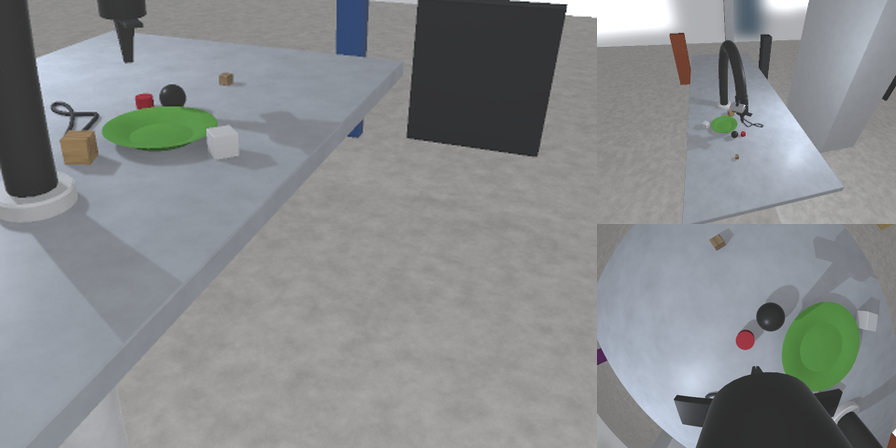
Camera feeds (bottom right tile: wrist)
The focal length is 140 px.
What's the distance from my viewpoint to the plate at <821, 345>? 20.2 cm.
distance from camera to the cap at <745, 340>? 19.1 cm.
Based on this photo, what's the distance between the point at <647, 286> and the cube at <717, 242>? 15.4 cm.
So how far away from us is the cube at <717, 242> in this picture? 16.4 cm.
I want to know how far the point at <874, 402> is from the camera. 23.3 cm.
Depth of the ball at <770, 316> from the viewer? 16.2 cm.
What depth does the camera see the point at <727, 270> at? 18.9 cm.
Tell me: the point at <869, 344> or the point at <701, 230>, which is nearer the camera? The point at <701, 230>.
